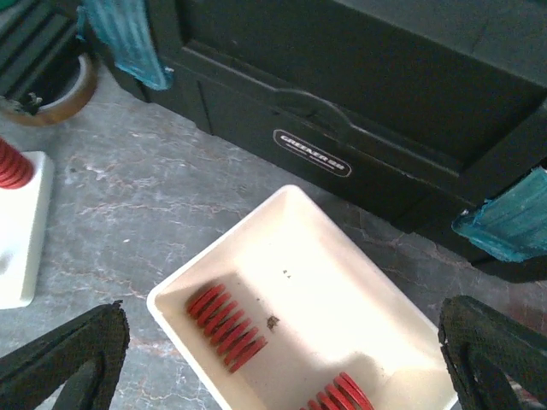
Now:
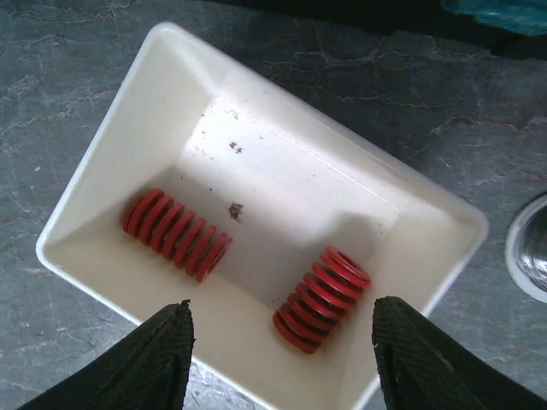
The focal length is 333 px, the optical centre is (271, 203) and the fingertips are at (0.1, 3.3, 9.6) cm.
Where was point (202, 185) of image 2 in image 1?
[252, 294]
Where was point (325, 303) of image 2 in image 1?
out of view
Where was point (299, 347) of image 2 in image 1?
out of view
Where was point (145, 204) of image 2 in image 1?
[213, 294]
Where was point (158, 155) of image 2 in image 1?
[234, 261]
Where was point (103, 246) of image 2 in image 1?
[174, 313]
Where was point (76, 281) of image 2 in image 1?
[168, 329]
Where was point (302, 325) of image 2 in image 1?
out of view
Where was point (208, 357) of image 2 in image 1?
out of view
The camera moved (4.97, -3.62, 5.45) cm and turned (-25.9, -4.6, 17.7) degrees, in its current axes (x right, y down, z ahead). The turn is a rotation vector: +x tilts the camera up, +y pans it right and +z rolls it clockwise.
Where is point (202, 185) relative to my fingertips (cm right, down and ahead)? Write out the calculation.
Same point in image 1: (252, 294)
Lens distortion: small
Without the rotation = (252, 294) rotated by (25.9, 4.6, -17.7) degrees = (284, 140)
Parallax in x = 284 − 202 = 82 px
Pixels from centre = 284 − 271 = 13 px
Depth = (focal length × move right − pixels from centre × move ahead) ÷ parallax = (333 × 4.97 − 13 × 5.45) ÷ 82 = (1655.01 − 70.85) ÷ 82 = 1584.16 ÷ 82 = 19.3 cm
Right of the camera = (x − centre x) × depth ÷ focal length = (202 − 271) × 19.3 ÷ 333 = -4.0 cm
Down from the camera = (y − centre y) × depth ÷ focal length = (185 − 203) × 19.3 ÷ 333 = -1.0 cm
From the fingertips = (right, down, depth) − fingertips = (-4.0, -1.0, 19.3) − (0.1, 3.3, 9.6) = (-4.1, -4.3, 9.7) cm
Between the fingers? no
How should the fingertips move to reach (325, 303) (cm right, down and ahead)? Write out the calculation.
Same point in image 1: out of view, so can't triangulate
Estimated depth ≈ 16.9 cm
Right of the camera = (x − centre x) × depth ÷ focal length = (325 − 271) × 16.9 ÷ 333 = 2.7 cm
Down from the camera = (y − centre y) × depth ÷ focal length = (303 − 203) × 16.9 ÷ 333 = 5.1 cm
From the fingertips = (right, down, depth) − fingertips = (2.7, 5.1, 16.9) − (0.1, 3.3, 9.6) = (2.6, 1.8, 7.3) cm
Between the fingers? no
